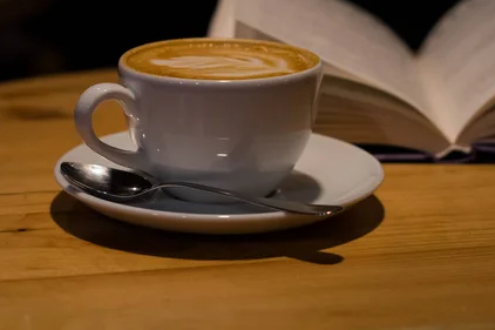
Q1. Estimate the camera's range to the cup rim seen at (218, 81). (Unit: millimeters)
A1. about 653 millimeters

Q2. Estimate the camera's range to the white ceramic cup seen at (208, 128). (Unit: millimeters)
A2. about 663 millimeters

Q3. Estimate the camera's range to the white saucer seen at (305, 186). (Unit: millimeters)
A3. about 724 millimeters

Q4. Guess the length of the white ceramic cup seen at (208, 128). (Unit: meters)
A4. about 0.11 meters

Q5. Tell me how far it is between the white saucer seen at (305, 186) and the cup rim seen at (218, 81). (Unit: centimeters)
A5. about 10 centimeters

